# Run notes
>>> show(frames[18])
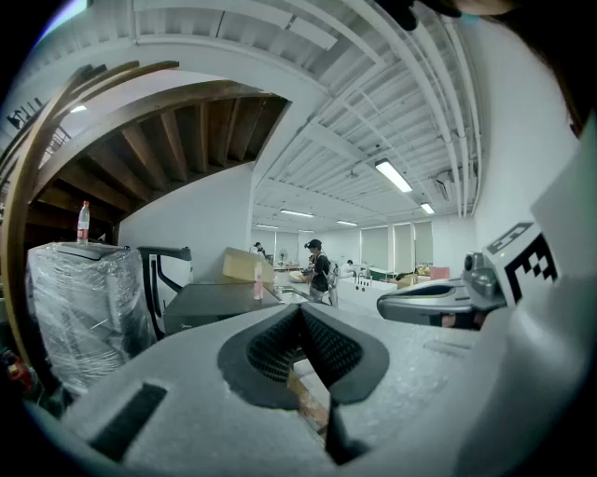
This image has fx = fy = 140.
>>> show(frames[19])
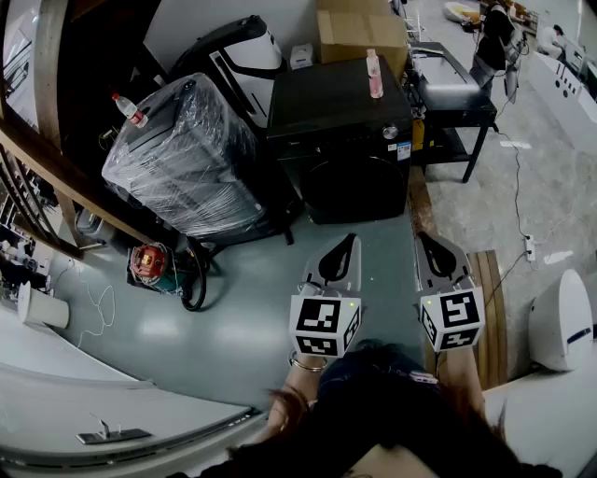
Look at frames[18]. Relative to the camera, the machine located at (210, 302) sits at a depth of 0.62 metres.
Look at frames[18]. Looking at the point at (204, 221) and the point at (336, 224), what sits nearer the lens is the point at (204, 221).
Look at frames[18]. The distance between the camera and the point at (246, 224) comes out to 2.05 metres.
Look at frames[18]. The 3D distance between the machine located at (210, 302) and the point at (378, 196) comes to 4.02 metres.
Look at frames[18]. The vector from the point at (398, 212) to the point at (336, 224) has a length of 2.49 metres.
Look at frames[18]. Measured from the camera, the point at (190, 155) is 1.18 metres away.
